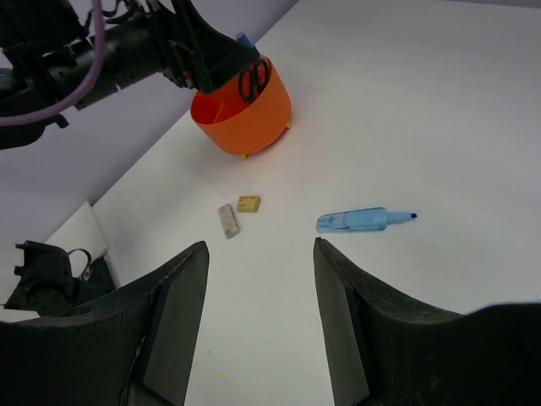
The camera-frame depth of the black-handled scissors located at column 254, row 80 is 0.475 m.
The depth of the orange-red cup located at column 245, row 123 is 0.472 m.
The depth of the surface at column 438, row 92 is 0.438 m.
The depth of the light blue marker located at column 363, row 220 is 0.384 m.
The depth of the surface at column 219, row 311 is 0.428 m.
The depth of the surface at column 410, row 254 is 0.352 m.
